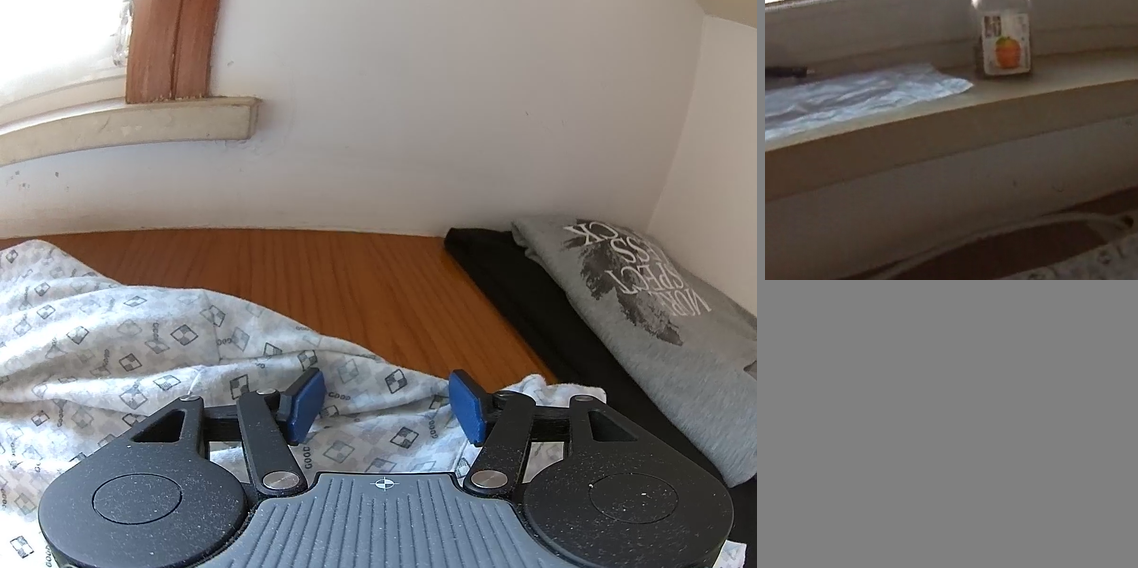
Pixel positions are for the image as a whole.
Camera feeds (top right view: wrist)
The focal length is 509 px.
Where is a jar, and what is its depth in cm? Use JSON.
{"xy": [1002, 23], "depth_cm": 36.1}
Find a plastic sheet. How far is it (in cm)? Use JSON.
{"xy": [766, 118], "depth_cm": 28.4}
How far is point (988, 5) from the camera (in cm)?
35.9
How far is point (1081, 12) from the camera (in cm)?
48.5
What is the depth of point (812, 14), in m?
0.36
